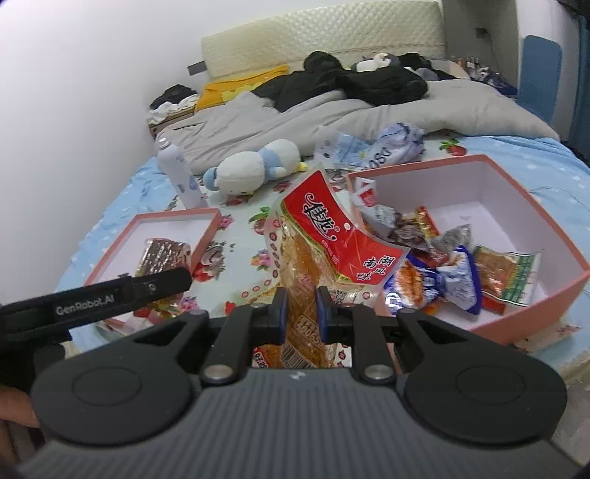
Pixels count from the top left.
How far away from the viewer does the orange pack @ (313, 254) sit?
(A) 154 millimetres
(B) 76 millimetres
(A) 154 millimetres
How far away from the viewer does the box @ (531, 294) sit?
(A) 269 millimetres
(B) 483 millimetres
(A) 269 millimetres
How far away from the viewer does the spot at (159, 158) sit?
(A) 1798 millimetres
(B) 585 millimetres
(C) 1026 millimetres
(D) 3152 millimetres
(B) 585 millimetres
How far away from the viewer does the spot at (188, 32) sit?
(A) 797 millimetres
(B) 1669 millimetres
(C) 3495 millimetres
(B) 1669 millimetres
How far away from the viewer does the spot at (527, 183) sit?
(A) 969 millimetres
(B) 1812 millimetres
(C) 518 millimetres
(C) 518 millimetres
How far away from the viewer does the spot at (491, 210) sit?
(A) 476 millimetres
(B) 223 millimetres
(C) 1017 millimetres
(A) 476 millimetres
